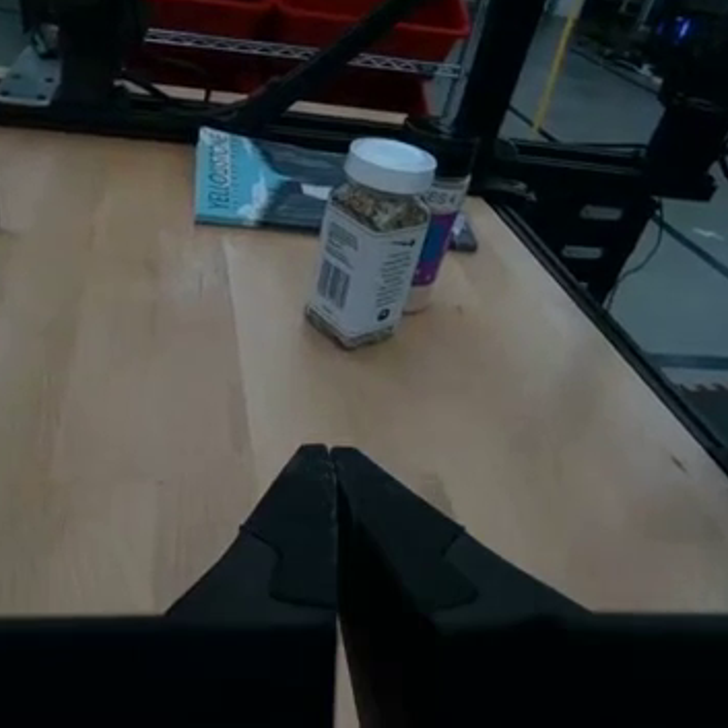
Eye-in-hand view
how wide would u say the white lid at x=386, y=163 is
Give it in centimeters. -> Around 4.4 cm.
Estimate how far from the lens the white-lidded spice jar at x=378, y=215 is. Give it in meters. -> Around 0.336 m.
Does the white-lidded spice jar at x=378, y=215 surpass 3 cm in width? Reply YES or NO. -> YES.
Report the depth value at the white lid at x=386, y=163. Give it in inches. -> Around 12.9 in.
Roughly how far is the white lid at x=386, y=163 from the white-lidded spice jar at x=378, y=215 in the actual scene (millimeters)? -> Around 25 mm.
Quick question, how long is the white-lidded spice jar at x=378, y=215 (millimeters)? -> Around 111 mm.
